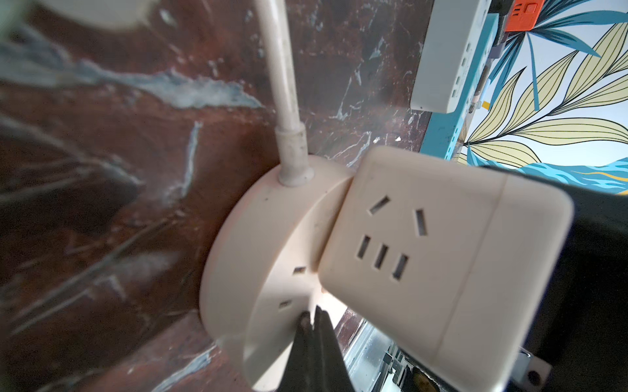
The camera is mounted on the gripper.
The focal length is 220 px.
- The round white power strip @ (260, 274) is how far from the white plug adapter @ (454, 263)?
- ~0.056 m
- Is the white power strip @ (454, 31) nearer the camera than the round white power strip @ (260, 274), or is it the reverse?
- the round white power strip
